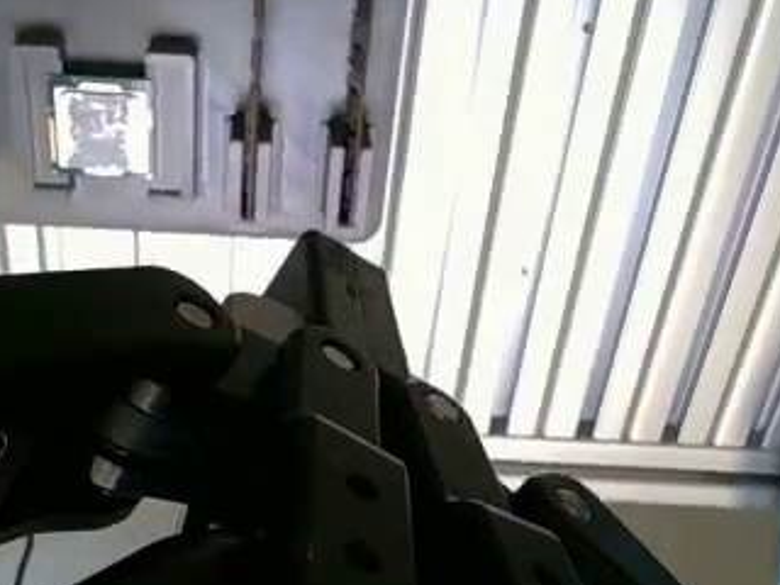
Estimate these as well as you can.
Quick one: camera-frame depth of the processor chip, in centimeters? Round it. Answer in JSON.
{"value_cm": 34}

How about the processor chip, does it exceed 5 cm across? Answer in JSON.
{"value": false}

